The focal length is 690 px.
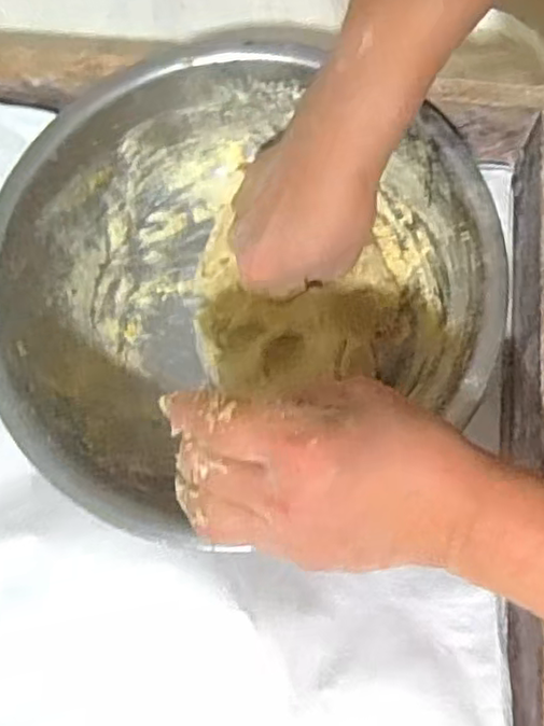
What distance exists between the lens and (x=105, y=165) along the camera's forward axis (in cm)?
40.4

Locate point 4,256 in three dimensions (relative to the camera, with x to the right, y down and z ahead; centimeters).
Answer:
(-13.6, -5.6, 36.4)

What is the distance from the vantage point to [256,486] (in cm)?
27.5

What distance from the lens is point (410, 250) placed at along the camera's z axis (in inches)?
16.31

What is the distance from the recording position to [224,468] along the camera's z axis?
28.2 centimetres

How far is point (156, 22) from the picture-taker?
1.601ft

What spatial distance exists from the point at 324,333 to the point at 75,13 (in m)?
0.32

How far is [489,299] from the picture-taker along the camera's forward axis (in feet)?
1.08

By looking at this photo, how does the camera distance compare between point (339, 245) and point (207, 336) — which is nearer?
point (339, 245)

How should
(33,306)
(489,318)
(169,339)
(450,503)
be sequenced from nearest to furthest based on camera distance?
(450,503), (489,318), (33,306), (169,339)

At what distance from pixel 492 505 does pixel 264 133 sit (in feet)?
0.90

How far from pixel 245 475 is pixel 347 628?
0.432 ft

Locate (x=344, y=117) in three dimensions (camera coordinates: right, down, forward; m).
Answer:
(0.034, -0.116, 0.313)

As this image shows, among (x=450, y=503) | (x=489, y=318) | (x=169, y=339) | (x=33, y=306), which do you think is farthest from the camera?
(x=169, y=339)

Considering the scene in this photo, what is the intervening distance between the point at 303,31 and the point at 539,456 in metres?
0.34

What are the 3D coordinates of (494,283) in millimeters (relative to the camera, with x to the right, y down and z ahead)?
(111, -40, 331)

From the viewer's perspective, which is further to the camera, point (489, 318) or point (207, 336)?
point (207, 336)

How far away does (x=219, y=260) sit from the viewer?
1.348 ft

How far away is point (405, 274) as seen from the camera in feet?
1.37

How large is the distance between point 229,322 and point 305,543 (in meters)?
0.16

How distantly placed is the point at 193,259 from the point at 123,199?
56 mm

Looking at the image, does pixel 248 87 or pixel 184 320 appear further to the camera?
pixel 184 320

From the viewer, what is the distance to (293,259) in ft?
1.16
